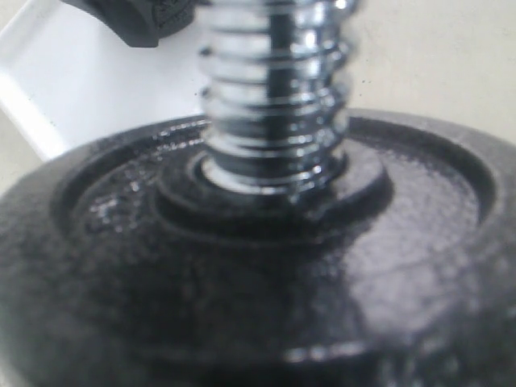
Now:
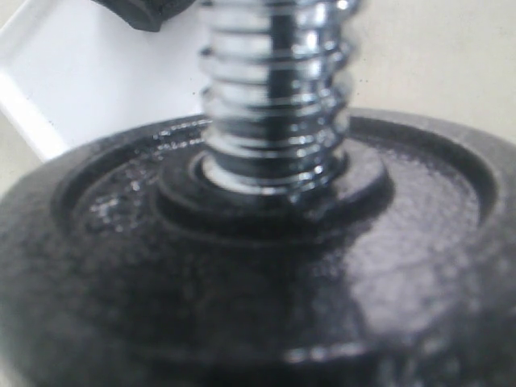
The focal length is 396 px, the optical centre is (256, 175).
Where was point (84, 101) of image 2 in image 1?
[85, 101]
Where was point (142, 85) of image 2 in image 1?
[143, 85]
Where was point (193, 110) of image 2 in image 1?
[193, 110]
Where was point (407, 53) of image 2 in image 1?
[409, 54]
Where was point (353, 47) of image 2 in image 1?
[352, 47]
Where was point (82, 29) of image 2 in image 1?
[84, 30]
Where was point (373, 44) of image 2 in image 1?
[375, 45]
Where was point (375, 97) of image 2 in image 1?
[377, 99]
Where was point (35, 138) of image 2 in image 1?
[37, 138]
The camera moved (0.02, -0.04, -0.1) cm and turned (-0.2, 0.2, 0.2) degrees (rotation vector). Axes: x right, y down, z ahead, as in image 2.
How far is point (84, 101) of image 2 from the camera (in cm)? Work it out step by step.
Same point in image 1: (85, 101)
Lens distortion: small
Corrected for the turn = (85, 101) rotated by (0.2, -0.2, -0.2) degrees = (83, 100)
Shift in x = 83 - 84 = -1 px, too small to triangulate
Depth by eye ≈ 31.9 cm
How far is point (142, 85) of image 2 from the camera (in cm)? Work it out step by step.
Same point in image 1: (143, 85)
Lens distortion: small
Corrected for the turn = (143, 85) rotated by (0.2, -0.2, -0.2) degrees = (141, 84)
Shift in x = 141 - 142 = -1 px, too small to triangulate
Depth by eye ≈ 30.7 cm
